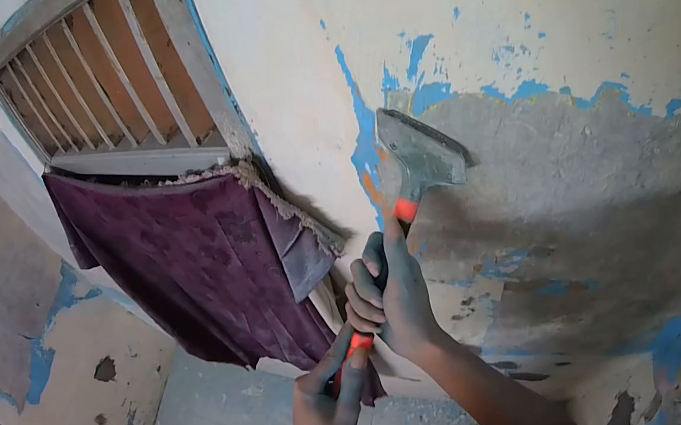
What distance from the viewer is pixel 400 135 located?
1.059ft

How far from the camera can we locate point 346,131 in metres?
0.356

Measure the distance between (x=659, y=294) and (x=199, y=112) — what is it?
0.863 m

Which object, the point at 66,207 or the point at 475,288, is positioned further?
the point at 66,207

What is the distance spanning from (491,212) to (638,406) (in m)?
1.035

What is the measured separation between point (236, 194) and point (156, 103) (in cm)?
18.8

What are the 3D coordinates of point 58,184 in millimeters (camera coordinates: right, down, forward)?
(-685, -53, 686)

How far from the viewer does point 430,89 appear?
298 millimetres

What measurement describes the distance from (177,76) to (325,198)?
24.5 cm

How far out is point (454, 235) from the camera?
46.5 cm

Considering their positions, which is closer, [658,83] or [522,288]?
[658,83]

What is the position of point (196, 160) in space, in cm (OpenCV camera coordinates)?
(-20.4, -7.0, 48.3)

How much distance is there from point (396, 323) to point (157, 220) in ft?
1.675

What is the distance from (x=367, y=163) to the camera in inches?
15.05

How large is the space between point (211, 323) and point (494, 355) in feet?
2.972

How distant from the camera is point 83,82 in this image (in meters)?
0.445

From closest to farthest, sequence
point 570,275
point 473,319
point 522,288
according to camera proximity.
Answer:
point 570,275, point 522,288, point 473,319

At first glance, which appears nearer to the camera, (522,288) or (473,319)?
(522,288)

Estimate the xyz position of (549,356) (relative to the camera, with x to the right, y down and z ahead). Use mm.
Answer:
(573, 418, 851)

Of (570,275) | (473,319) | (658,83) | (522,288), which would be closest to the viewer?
(658,83)

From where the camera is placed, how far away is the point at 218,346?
3.999ft

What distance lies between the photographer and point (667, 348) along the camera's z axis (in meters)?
0.666

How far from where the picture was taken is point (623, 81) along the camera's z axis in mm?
229
